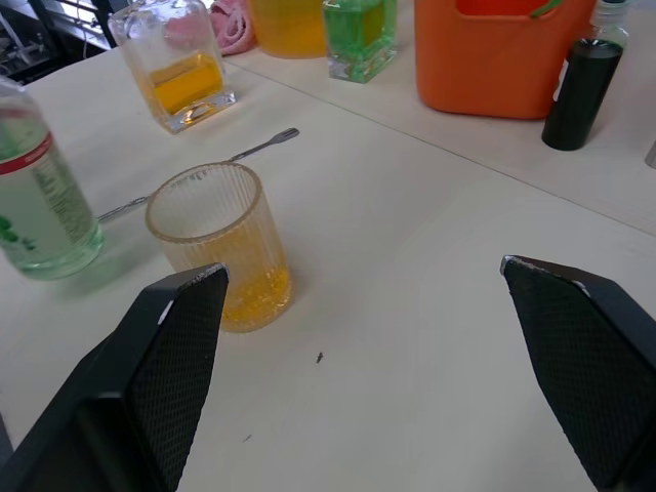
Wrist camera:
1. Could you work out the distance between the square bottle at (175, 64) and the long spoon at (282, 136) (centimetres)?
13.9 cm
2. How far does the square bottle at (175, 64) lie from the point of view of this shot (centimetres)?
43.0 cm
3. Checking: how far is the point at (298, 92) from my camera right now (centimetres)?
49.9 cm
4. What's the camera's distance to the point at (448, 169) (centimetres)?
36.4 cm
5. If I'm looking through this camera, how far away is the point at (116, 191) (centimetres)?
40.1 cm
